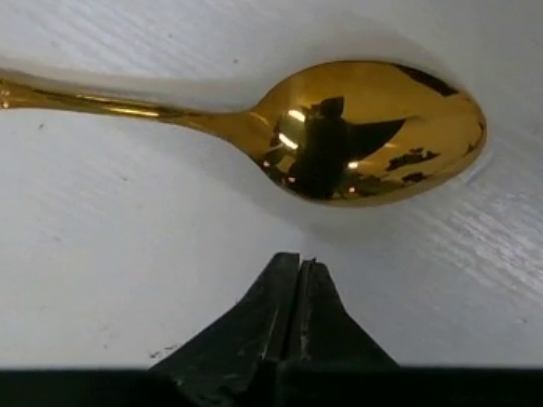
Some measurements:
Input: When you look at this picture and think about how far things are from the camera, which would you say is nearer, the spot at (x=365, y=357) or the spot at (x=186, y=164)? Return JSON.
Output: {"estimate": "spot at (x=365, y=357)"}
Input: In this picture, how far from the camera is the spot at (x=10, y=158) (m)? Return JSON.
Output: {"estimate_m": 0.17}
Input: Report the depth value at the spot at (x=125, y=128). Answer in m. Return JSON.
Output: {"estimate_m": 0.16}
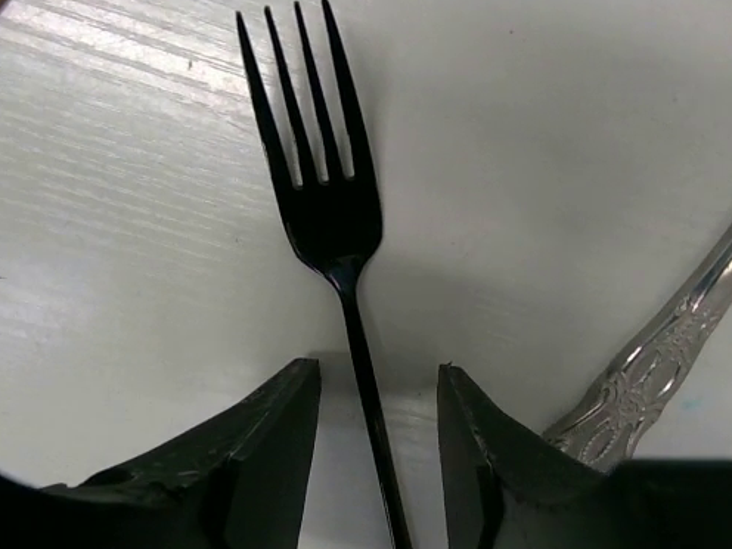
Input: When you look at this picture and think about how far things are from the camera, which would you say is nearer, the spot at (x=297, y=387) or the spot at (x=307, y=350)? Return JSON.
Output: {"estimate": "spot at (x=297, y=387)"}
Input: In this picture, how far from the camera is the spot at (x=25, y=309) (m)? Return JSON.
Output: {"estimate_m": 0.15}
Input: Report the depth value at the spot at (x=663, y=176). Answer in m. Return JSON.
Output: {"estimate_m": 0.14}
